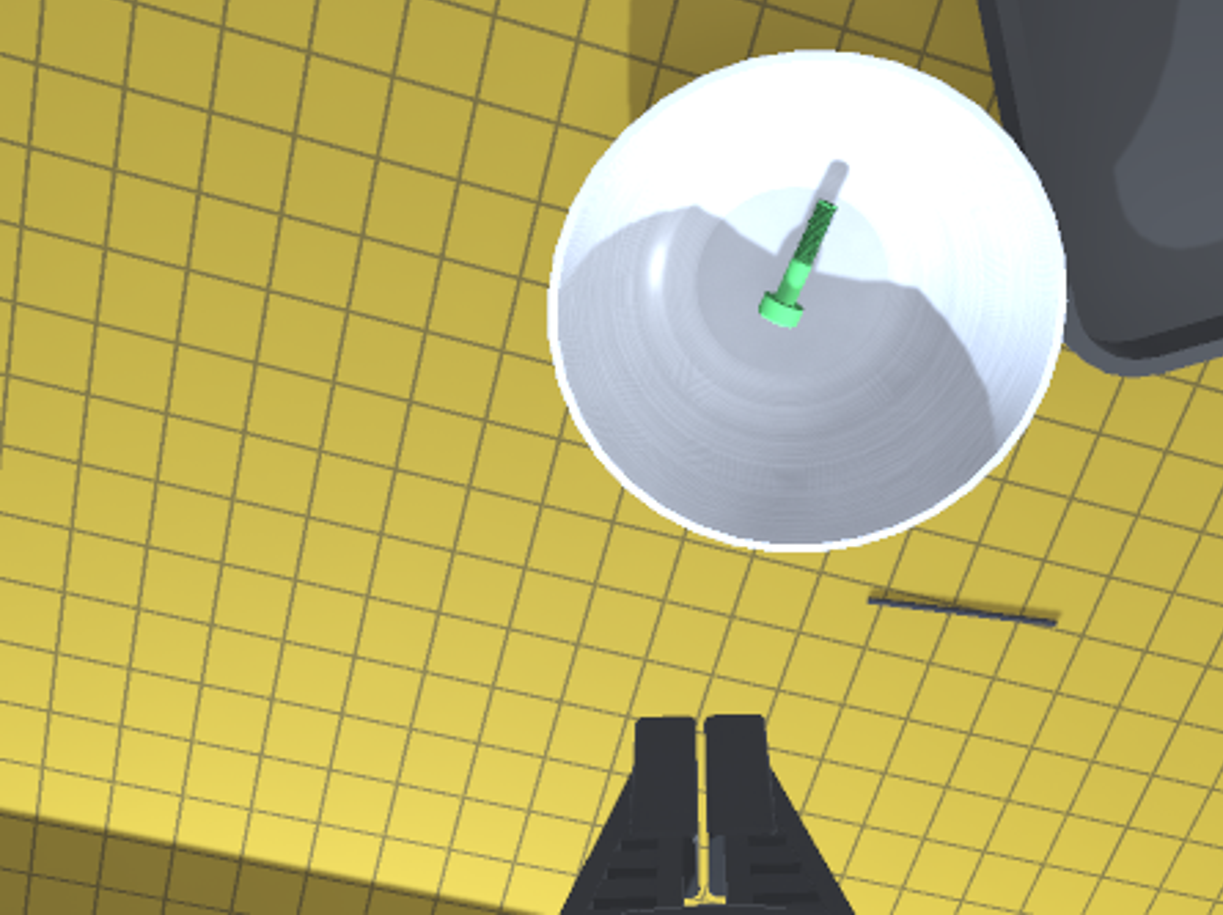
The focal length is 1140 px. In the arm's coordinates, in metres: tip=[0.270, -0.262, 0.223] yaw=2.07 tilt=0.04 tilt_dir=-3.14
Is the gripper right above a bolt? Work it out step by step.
Bolt: pixel (798, 270)
Going straight down, the gripper lands at: (675, 269)
Error right in the picture ≈ 0.044 m
Error up in the picture ≈ 0.001 m
Picture right, in the arm's axes = (cos(yaw), sin(yaw)) = (cos(2.07), sin(2.07)) = (-0.479, 0.878)
Picture up, in the arm's axes = (-sin(yaw), cos(yaw)) = (-0.878, -0.479)
Move = error right × picture right + error up × picture up = 0.044 × (-0.479, 0.878) + 0.001 × (-0.878, -0.479) = (-0.022, 0.038) m
Target = tip + move = (0.270, -0.262) + (-0.022, 0.038) = (0.248, -0.224) m
Length of the move = √((-0.022)² + 0.038²) = 0.044 m
Lined up (within 0.02 m)? 0.044 ≥ 0.02, so no
